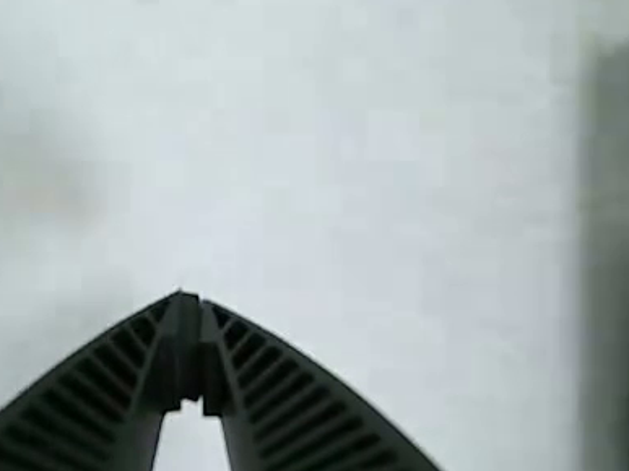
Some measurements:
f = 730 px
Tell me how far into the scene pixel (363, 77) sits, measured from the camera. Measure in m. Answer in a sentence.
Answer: Its depth is about 0.150 m.
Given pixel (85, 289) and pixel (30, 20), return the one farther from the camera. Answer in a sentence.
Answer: The farther one is pixel (85, 289).
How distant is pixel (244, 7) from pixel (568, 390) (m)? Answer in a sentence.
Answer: My estimate is 0.122 m.
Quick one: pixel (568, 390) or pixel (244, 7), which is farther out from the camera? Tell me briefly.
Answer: Pixel (568, 390), by depth.
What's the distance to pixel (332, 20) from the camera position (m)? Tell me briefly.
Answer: Depth: 0.144 m.
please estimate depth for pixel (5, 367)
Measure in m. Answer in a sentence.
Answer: I'd say 0.168 m.
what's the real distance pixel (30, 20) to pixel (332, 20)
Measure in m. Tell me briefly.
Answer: Close to 0.058 m.
